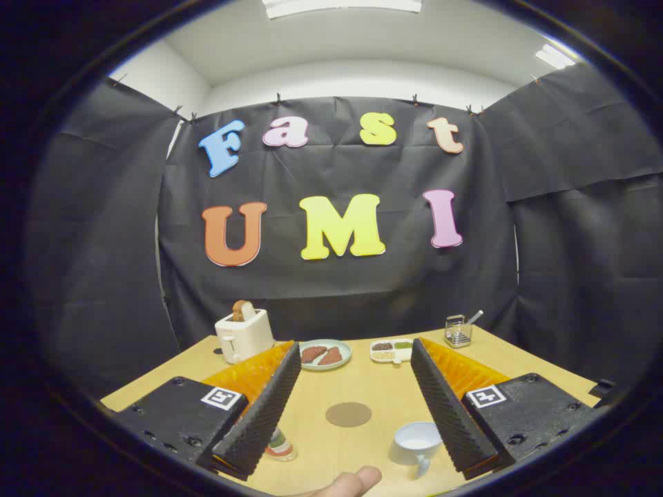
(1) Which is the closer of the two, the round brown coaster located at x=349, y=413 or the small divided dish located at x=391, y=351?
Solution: the round brown coaster
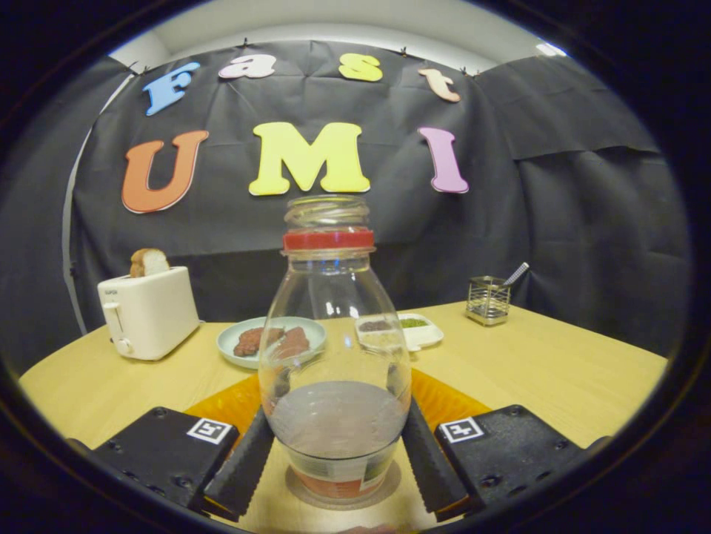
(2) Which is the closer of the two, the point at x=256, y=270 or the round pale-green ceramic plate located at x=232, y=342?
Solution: the round pale-green ceramic plate located at x=232, y=342
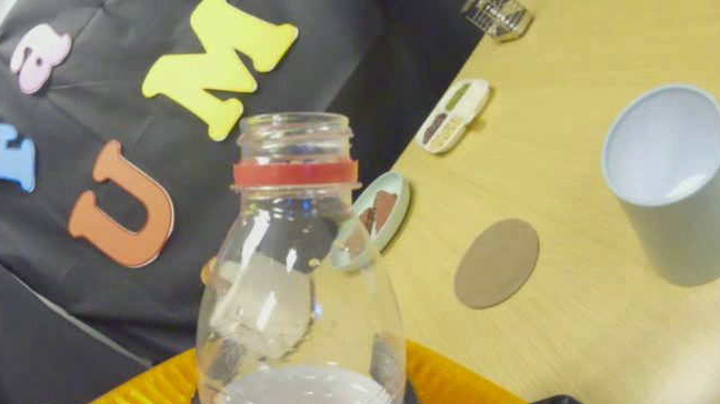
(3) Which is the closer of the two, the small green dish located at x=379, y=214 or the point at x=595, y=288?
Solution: the point at x=595, y=288
